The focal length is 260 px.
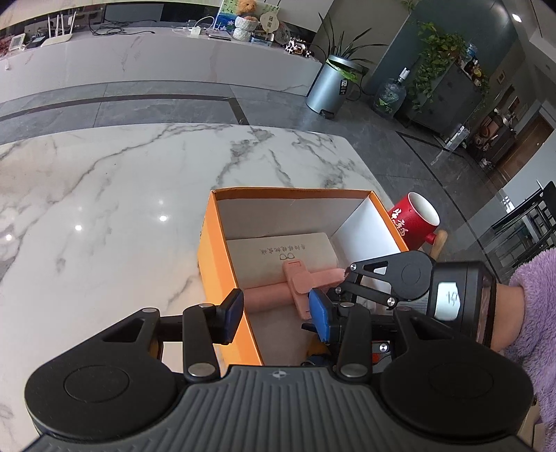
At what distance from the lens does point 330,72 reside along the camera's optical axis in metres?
1.223

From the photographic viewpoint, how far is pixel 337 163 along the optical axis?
1.642 feet

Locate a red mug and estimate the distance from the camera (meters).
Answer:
(417, 218), 0.354 meters

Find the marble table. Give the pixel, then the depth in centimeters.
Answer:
(104,194), 27.8 centimeters

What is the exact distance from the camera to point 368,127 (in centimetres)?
159.4

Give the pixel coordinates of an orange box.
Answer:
(222, 278)

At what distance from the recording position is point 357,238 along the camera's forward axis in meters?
0.332

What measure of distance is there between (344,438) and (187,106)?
126.0 centimetres

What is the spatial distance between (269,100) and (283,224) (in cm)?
126.4

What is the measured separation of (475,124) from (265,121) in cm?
276.3

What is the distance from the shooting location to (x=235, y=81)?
4.235ft

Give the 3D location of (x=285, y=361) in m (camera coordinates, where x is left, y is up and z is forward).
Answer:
(-0.007, -0.146, 0.247)

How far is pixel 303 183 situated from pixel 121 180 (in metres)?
0.284

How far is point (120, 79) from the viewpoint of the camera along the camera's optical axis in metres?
1.006

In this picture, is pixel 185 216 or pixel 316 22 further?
pixel 316 22

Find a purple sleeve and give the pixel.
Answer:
(531, 313)

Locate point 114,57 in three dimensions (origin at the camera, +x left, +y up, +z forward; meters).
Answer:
(0.839, 0.860, 0.886)

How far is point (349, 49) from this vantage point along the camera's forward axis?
4.357 ft

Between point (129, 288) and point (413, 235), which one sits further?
point (413, 235)

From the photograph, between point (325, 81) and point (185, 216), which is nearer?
point (185, 216)

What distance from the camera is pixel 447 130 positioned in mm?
2055
